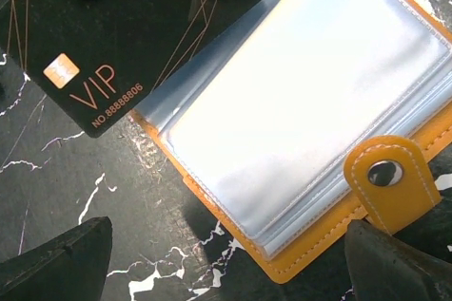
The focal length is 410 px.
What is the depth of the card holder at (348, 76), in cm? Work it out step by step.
Physical span ≈ 8.6 cm
Edges: (249, 29), (419, 216)
Apparent span = √((419 − 249)² + (216 − 29)²) = 253 px
Distance from the camera = focal length × physical span ÷ apparent span = 410 × 8.6 ÷ 253 = 13.9 cm
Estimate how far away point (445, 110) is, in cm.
13.2
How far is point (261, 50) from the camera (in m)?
0.148
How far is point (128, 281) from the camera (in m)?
0.188
